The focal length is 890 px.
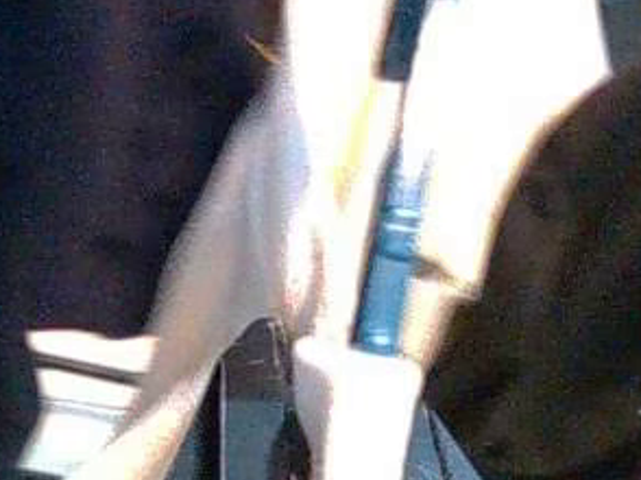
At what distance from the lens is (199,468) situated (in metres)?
0.08

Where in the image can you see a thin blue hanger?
(391, 238)

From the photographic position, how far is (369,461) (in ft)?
0.26

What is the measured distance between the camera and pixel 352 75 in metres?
0.12

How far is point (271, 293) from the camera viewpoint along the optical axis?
0.12m

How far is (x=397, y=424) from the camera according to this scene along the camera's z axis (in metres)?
0.08

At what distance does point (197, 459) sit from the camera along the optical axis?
79 mm
